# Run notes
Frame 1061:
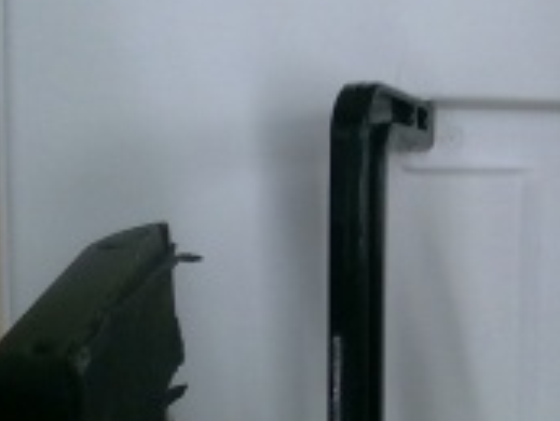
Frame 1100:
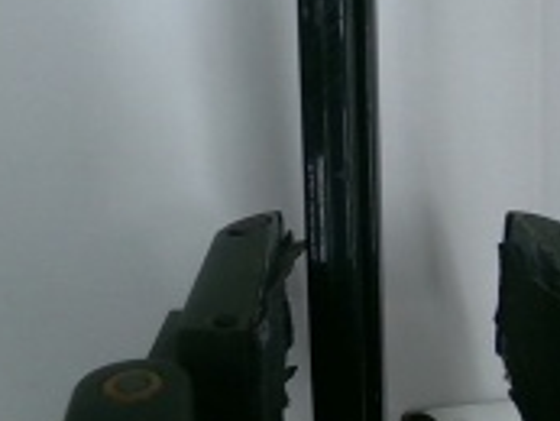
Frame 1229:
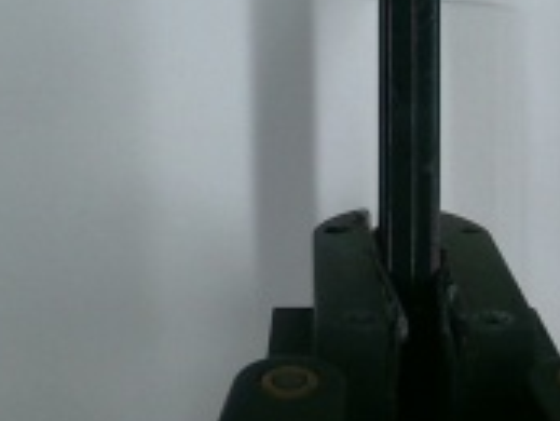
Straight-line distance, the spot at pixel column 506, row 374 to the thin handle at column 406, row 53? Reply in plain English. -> They're about 0.041 m apart.
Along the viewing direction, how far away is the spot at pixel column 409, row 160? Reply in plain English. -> Estimated at 0.089 m.
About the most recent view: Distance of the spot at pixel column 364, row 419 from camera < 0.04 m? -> No.
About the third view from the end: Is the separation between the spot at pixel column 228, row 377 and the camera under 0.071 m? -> No.
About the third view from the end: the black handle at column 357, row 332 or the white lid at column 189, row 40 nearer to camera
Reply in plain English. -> The black handle is nearer the lens.
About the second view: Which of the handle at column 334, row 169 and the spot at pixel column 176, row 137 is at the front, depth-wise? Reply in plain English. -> The handle at column 334, row 169 is the nearer one.
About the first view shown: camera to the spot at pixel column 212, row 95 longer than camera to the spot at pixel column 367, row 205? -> Yes.
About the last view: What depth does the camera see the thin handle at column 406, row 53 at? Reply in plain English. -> Somewhere near 0.088 m.
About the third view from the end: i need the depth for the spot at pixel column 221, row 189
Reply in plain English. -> Depth: 0.150 m.
